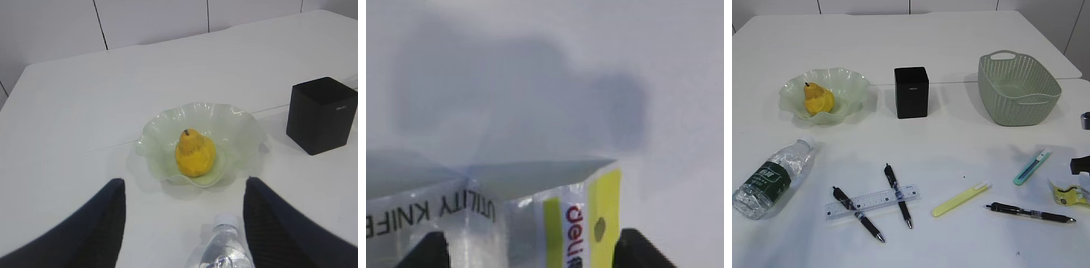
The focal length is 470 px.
[request] to point at the crumpled yellow-and-white waste paper wrapper @ [514, 240] how must the gripper move in left right and up down
[reply] 4 mm to the left, 1 mm up
[request] In this picture, how far from the camera is the crumpled yellow-and-white waste paper wrapper @ [514, 240]?
[reply] Approximately 122 mm
